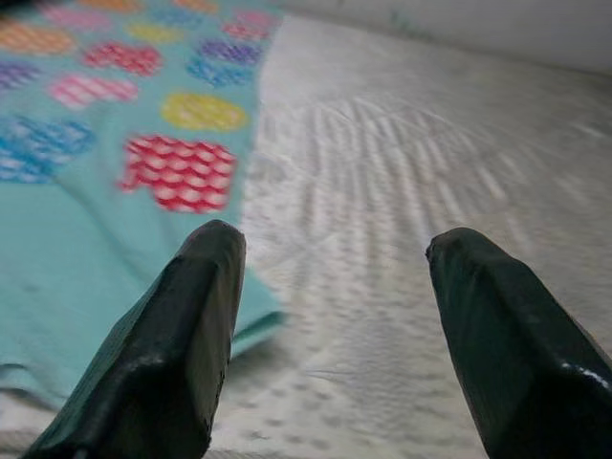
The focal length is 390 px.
Input: The spot at pixel (158, 228) — depth?
1) 85.2cm 2) 57.0cm 3) 25.4cm 4) 38.1cm
Output: 4
Input: Does the spot at pixel (301, 300) sit beyond the 70cm mark from the camera?
1) No 2) Yes
Output: 1
Input: What's the depth to the spot at pixel (259, 211)?
1) 45.2cm 2) 23.1cm
Output: 1
